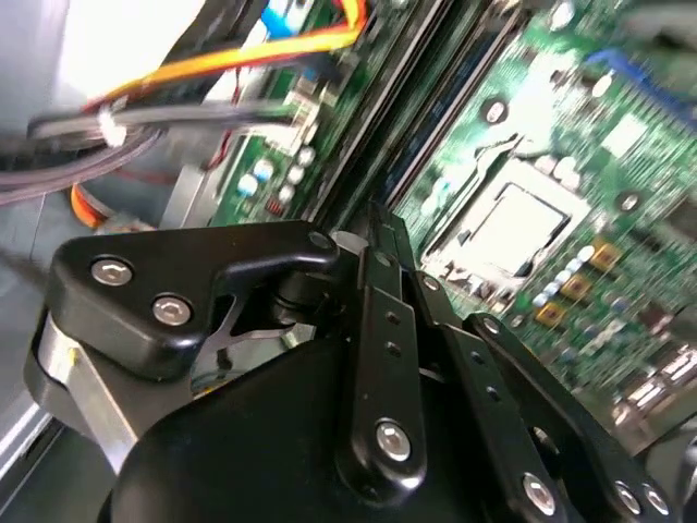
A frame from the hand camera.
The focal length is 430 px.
From the lens, the surface at 359,296 is about 10.1 centimetres away.
From the lens, the surface at 95,110 is about 12.0 centimetres away.
From the lens, the surface at 623,342 is about 22.6 centimetres away.
From the lens, the surface at 505,301 is about 21.2 centimetres away.
From the lens, the surface at 450,348 is about 9.6 centimetres away.
